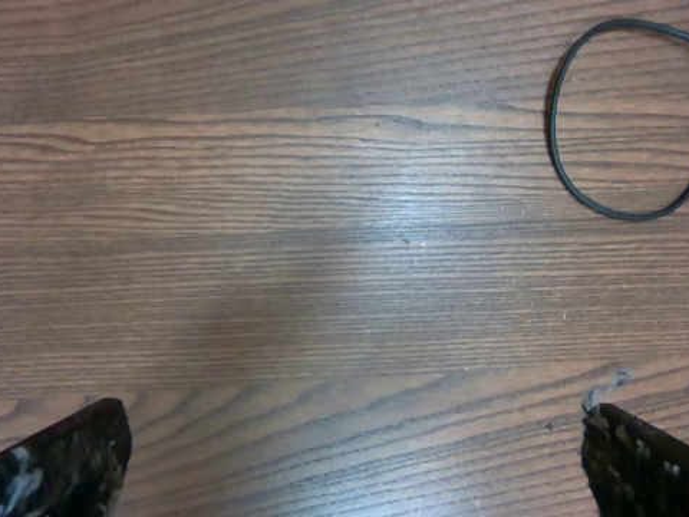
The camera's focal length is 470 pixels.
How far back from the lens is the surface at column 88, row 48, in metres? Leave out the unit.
0.280

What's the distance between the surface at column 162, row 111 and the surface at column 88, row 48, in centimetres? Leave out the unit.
5.8

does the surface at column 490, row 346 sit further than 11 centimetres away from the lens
Yep

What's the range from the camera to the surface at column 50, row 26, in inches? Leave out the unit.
11.0

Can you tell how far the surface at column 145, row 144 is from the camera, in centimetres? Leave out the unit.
28.1

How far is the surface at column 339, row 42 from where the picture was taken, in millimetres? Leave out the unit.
282

